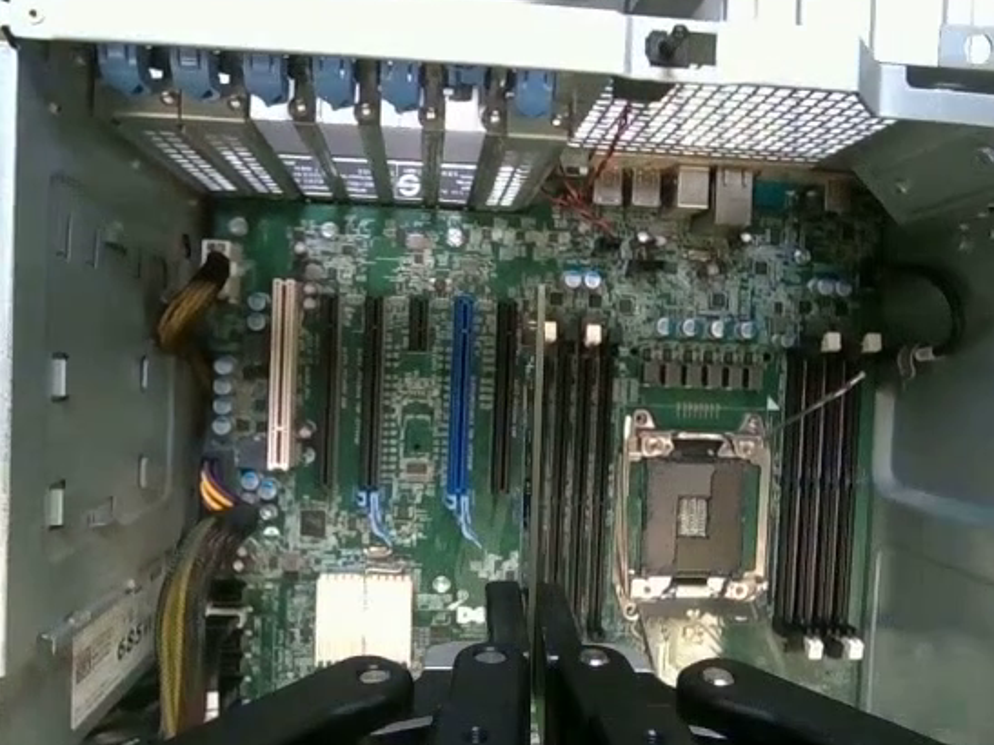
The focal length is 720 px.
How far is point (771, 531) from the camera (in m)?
0.353
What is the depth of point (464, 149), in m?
0.249
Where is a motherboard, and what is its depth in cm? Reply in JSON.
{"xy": [584, 402], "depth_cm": 34.1}
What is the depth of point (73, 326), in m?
0.218
